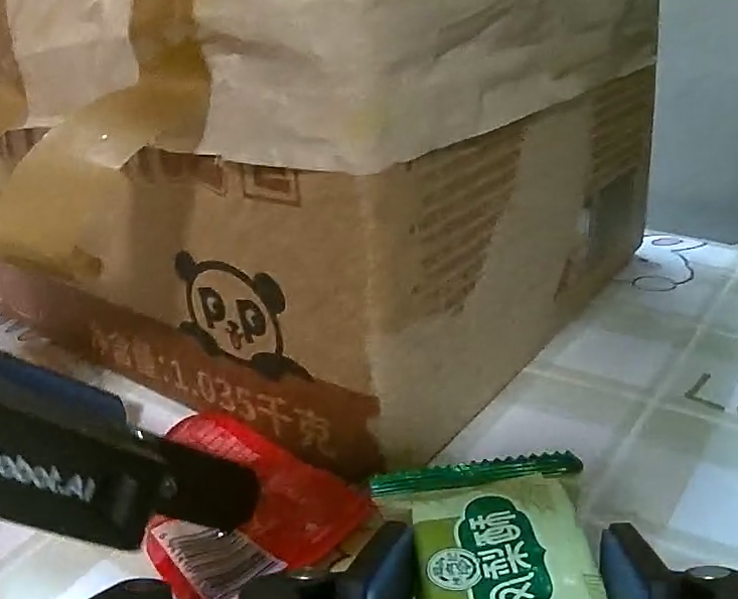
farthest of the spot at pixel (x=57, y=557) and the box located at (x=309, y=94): spot at pixel (x=57, y=557)
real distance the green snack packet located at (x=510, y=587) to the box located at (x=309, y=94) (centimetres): 10.8
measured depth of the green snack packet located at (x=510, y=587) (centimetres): 12.3
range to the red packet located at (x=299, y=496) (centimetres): 20.3
